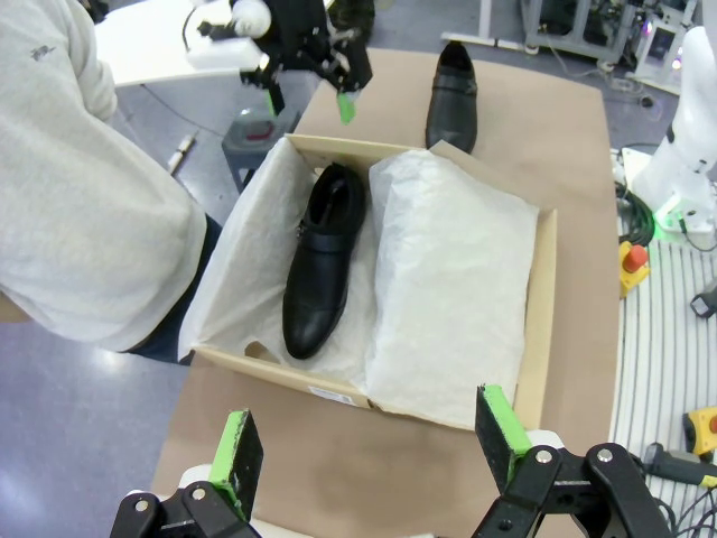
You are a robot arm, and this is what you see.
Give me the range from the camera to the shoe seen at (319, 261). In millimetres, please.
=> It's about 523 millimetres away.
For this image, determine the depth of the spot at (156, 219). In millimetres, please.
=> It's about 587 millimetres away.
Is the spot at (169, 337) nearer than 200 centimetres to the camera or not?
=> Yes.
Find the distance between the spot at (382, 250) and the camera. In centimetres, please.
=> Estimated at 48.0 centimetres.
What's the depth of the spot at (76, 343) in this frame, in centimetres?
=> Approximately 168.0 centimetres.
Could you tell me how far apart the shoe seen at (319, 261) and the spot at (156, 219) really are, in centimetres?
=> Roughly 28.6 centimetres in a straight line.
